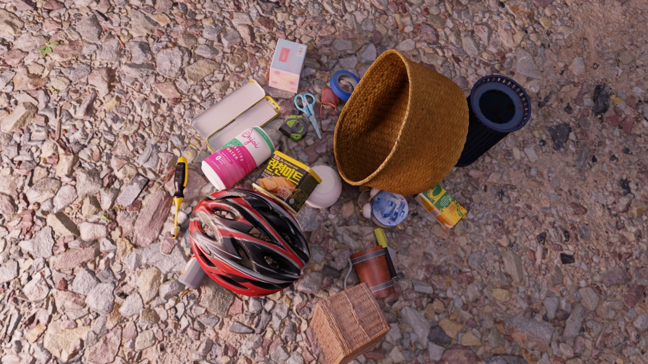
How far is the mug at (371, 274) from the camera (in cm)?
107.4
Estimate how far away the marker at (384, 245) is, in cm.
112.2
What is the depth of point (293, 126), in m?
1.164
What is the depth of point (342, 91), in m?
1.221
